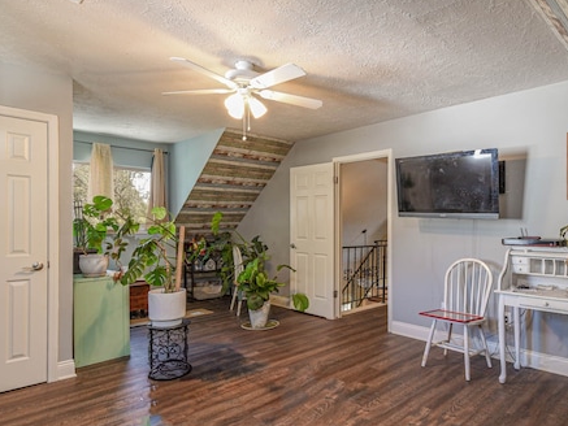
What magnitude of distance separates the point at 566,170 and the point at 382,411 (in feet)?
7.85

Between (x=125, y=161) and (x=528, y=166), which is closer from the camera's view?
(x=528, y=166)

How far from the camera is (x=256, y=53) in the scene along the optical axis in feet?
8.95

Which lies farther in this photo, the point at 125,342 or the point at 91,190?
the point at 91,190

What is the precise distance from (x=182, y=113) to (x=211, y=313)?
8.78 ft

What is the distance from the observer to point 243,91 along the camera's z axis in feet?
9.35

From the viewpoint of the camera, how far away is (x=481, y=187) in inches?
127

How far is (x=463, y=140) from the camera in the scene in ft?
12.1

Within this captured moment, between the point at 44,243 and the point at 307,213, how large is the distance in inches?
120

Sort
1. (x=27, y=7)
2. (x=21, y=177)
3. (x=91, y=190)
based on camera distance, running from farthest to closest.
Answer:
(x=91, y=190) > (x=21, y=177) > (x=27, y=7)

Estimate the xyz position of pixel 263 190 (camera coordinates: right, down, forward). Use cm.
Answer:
(-31, -35, 623)

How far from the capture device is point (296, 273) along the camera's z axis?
18.0ft

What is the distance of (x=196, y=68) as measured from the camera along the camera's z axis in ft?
7.89

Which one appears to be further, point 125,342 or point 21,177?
point 125,342

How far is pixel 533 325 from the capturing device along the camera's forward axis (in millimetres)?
3115

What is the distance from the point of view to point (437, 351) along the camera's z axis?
360cm

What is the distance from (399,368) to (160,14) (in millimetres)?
3113

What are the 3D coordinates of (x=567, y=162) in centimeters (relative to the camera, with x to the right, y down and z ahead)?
(230, -41, 296)

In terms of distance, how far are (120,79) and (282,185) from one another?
2925mm

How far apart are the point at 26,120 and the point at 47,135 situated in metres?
0.16

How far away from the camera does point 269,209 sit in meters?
6.10

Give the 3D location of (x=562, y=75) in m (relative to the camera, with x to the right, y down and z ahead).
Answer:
(2.18, -1.07, 2.87)

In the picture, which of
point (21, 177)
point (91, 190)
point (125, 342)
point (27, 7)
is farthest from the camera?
point (91, 190)
